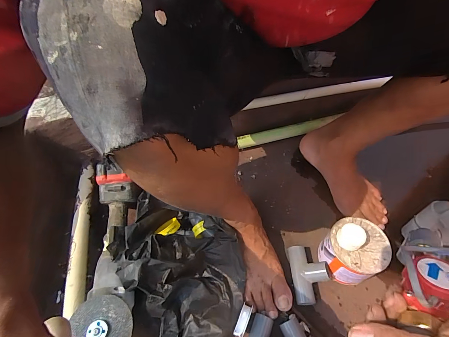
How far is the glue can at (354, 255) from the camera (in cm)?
46.8
